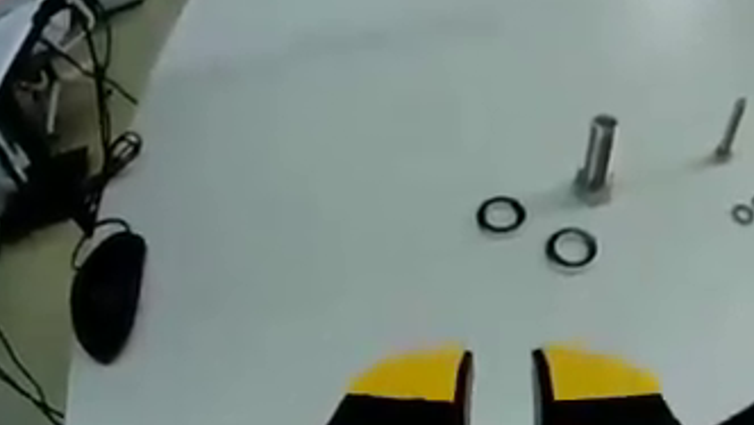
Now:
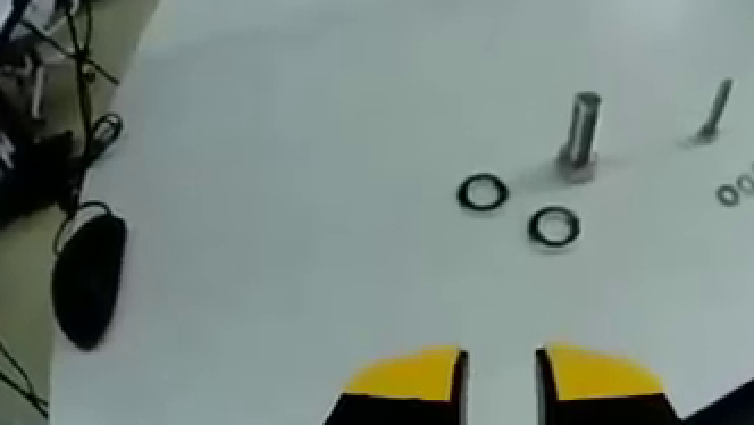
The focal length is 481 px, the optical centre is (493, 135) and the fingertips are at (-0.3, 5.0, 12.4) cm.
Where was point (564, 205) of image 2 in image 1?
[580, 227]
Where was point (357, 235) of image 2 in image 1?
[374, 255]
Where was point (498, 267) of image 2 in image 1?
[515, 287]
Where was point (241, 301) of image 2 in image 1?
[259, 318]
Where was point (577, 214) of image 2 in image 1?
[594, 235]
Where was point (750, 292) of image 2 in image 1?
out of view
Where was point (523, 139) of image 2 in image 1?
[539, 162]
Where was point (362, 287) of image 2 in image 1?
[378, 306]
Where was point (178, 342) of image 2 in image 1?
[195, 357]
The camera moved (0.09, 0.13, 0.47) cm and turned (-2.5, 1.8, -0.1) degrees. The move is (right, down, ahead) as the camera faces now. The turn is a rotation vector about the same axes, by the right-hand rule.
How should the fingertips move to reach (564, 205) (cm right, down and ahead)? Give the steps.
In image 1: (580, 227)
Lens distortion: small
With the camera's turn undone = (580, 227) rotated by (2.5, -1.8, 0.1) degrees = (564, 205)
Parallax in x = 564 - 564 = 0 px, too small to triangulate
Depth ≈ 33.6 cm
Right of the camera = (x - centre x) * depth / focal length = (564 - 493) * 33.6 / 481 = 5.0 cm
Down from the camera = (y - centre y) * depth / focal length = (205 - 135) * 33.6 / 481 = 4.9 cm
Offset = (right, down, depth) - fingertips = (5.0, 4.9, 33.6) - (-0.3, 5.0, 12.4) = (5.3, -0.1, 21.2) cm
Would the fingertips close on that exact spot? no
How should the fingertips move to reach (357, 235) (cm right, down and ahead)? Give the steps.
In image 1: (374, 255)
Lens distortion: small
With the camera's turn undone = (374, 255) rotated by (2.5, -1.8, 0.1) degrees = (359, 234)
Parallax in x = 359 - 357 = 2 px, too small to triangulate
Depth ≈ 31.7 cm
Right of the camera ≈ -9.3 cm
Down from the camera ≈ 6.8 cm
Offset = (right, down, depth) - fingertips = (-9.3, 6.8, 31.7) - (-0.3, 5.0, 12.4) = (-9.0, 1.8, 19.3) cm
Would the fingertips close on that exact spot? no
